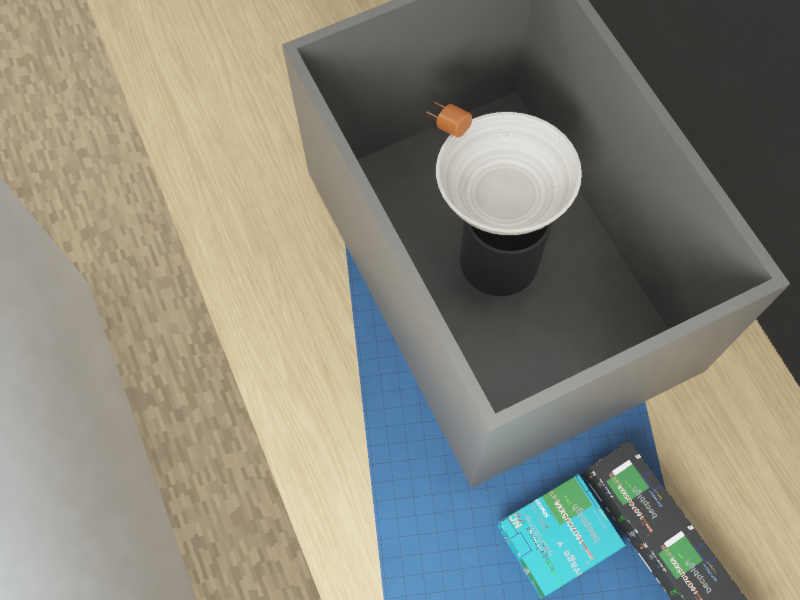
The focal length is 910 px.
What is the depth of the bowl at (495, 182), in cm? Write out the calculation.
True span: about 12.4 cm
Endpoints: (455, 212), (562, 133)
Span in the image = sqrt((562 - 455)^2 + (212 - 133)^2) = 133 px
Distance from the camera = focal length * true span / span in the image = 910 * 12.4 / 133 = 84.8 cm
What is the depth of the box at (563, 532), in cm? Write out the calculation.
True span: about 8.9 cm
Endpoints: (518, 561), (601, 510)
Span in the image = sqrt((601 - 518)^2 + (561 - 510)^2) = 97 px
Distance from the camera = focal length * true span / span in the image = 910 * 8.9 / 97 = 83.5 cm
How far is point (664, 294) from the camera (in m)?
0.890
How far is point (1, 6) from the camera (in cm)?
219.2
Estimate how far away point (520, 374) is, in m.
0.900
